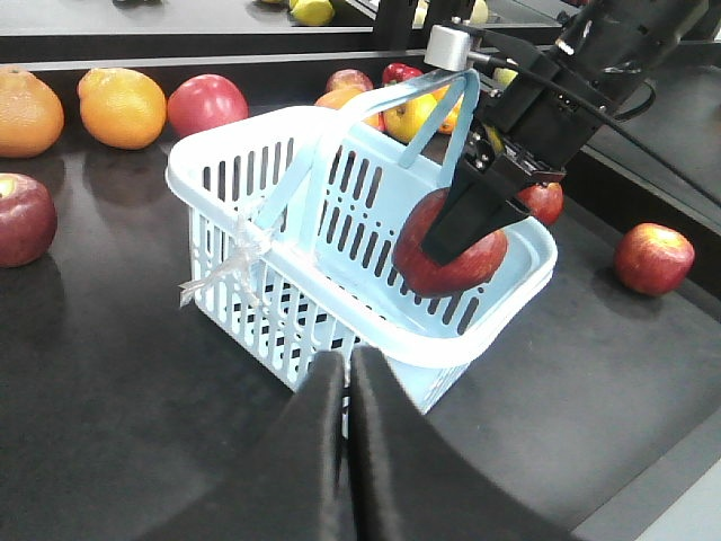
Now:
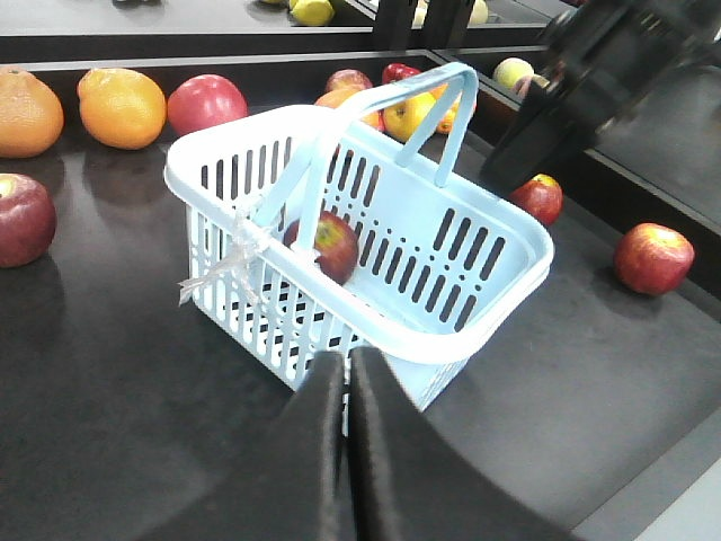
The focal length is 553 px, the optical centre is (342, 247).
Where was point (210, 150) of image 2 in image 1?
[211, 151]
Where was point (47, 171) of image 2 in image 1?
[48, 171]
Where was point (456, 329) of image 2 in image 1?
[459, 332]
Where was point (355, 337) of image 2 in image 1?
[357, 339]
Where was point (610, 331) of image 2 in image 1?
[610, 332]
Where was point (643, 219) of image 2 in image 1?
[644, 219]
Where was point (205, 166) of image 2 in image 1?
[207, 167]
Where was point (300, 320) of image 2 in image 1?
[302, 322]
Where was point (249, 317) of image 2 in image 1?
[250, 318]
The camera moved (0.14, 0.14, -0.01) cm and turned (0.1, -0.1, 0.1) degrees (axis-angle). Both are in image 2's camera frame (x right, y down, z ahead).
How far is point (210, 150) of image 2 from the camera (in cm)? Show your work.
Same point in image 1: (211, 151)
Lens distortion: small
Corrected for the turn = (211, 151) rotated by (-0.1, 0.1, -0.1) degrees = (212, 152)
Disparity in x = 212 - 210 = 2 px, too small to triangulate
Depth by eye ≈ 44.9 cm
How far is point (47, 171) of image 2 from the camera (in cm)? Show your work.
Same point in image 1: (48, 171)
Lens distortion: small
Corrected for the turn = (48, 171) rotated by (-0.1, 0.1, -0.1) degrees = (49, 173)
Disparity in x = 49 - 47 = 2 px, too small to triangulate
Depth by eye ≈ 61.7 cm
